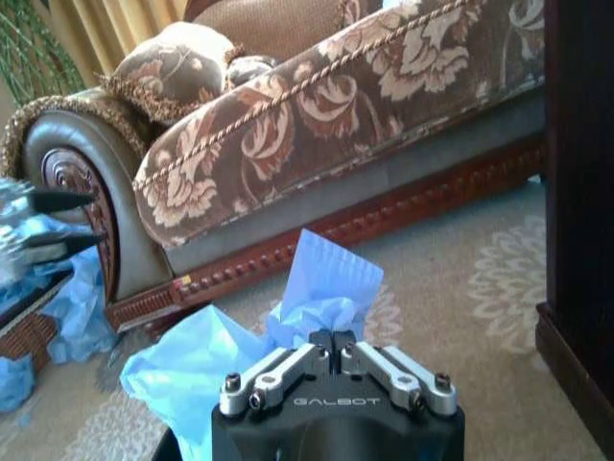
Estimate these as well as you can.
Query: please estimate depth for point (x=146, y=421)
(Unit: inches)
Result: 31.7 in
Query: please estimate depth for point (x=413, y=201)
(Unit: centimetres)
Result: 82.4 cm
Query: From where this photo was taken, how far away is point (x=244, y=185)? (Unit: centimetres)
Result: 75.8 cm
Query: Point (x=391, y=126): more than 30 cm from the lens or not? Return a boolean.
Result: true
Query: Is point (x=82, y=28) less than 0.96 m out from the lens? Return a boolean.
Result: false
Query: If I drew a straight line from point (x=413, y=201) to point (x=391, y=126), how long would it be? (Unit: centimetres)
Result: 19.9 cm
